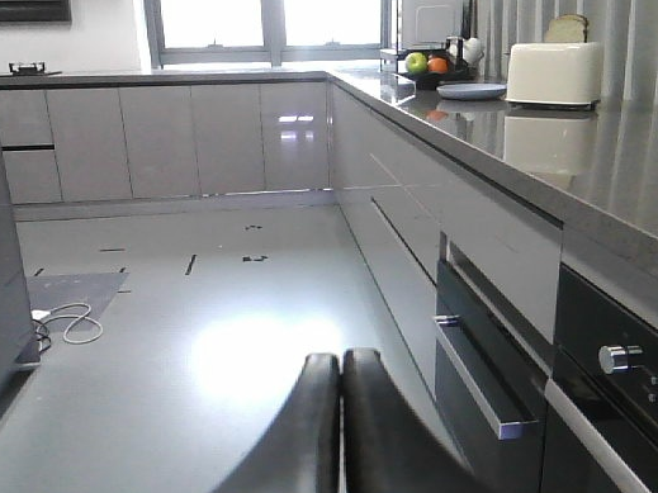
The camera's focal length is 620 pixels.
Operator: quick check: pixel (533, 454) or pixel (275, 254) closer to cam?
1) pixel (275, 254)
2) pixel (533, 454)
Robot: 2
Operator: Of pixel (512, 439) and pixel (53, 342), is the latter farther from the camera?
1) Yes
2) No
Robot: 1
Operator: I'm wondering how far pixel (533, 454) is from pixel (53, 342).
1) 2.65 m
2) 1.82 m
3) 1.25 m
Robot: 2
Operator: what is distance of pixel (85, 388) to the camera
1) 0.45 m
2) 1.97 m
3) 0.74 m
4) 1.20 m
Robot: 2
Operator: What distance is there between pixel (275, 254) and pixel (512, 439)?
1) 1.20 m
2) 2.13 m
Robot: 2
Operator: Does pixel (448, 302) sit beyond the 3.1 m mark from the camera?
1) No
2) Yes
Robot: 1
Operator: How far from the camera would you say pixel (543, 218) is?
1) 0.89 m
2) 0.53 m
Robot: 1
